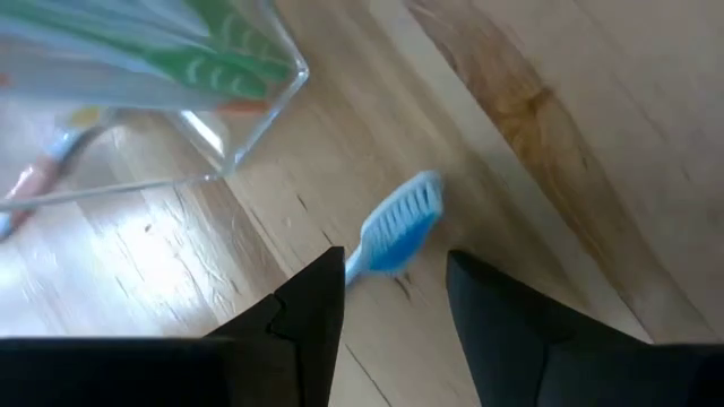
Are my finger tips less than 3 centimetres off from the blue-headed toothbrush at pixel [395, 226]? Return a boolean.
True

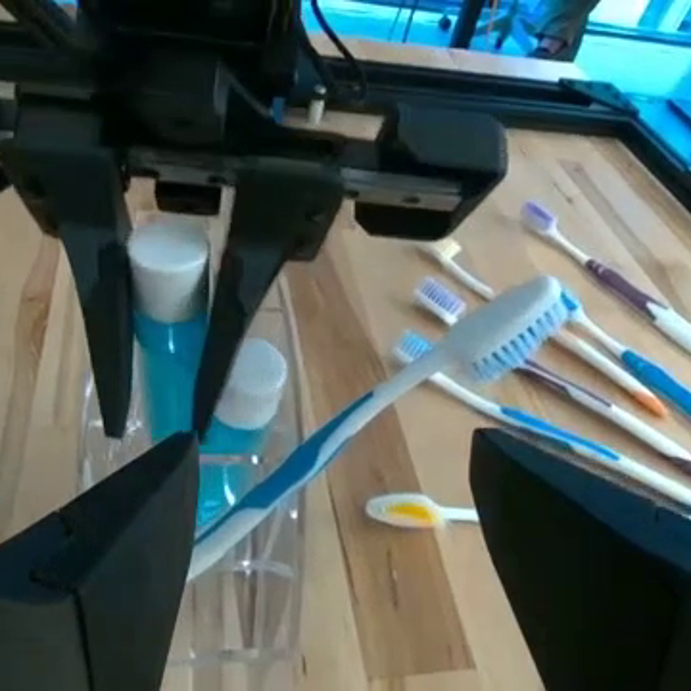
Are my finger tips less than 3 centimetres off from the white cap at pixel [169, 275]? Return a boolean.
False

